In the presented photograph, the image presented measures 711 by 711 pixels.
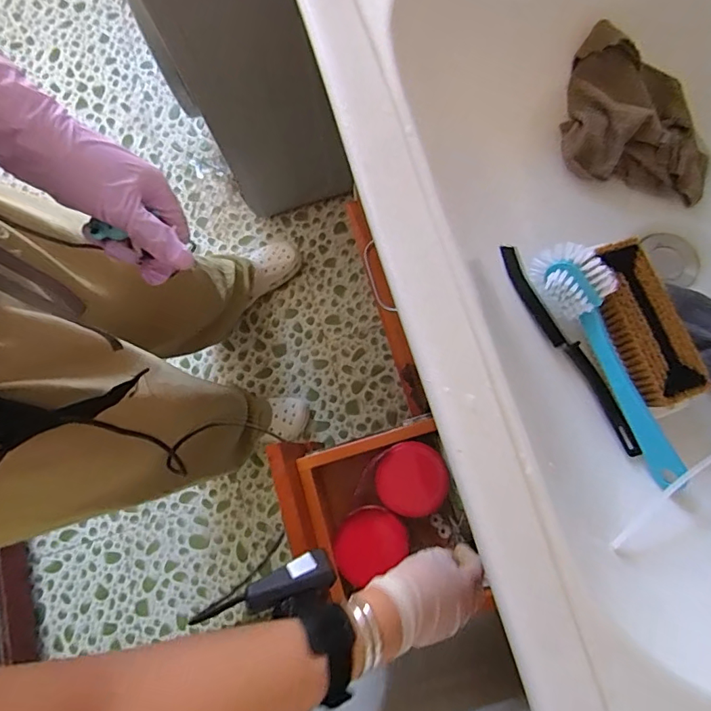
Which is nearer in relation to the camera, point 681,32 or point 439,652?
point 681,32

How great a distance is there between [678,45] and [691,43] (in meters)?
0.011

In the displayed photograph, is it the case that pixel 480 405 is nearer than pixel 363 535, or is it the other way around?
pixel 480 405

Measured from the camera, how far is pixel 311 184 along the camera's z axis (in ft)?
4.105

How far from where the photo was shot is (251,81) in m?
1.065

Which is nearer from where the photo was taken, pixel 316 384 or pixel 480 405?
pixel 480 405

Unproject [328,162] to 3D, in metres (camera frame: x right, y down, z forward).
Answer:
(-0.065, -0.473, 1.191)

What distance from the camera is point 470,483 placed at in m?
0.310

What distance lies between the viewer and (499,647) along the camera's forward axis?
0.709 m

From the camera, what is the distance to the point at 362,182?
0.349m

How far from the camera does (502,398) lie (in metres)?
0.329

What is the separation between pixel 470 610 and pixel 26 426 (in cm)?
38.5

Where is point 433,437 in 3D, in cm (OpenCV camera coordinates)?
(8.9, 9.3, 55.2)

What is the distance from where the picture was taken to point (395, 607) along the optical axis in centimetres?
37.4

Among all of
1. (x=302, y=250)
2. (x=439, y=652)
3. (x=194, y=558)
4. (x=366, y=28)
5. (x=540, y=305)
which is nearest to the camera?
(x=366, y=28)

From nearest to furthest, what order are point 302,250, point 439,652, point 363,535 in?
point 363,535, point 439,652, point 302,250

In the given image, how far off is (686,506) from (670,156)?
1.034ft

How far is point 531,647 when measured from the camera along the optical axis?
11.60 inches

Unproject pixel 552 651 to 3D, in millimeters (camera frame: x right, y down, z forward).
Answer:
(120, 179, 295)

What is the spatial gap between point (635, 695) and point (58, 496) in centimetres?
46.0

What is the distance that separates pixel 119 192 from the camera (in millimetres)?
315

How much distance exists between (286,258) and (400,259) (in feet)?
3.019

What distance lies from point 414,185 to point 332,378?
87.8 cm
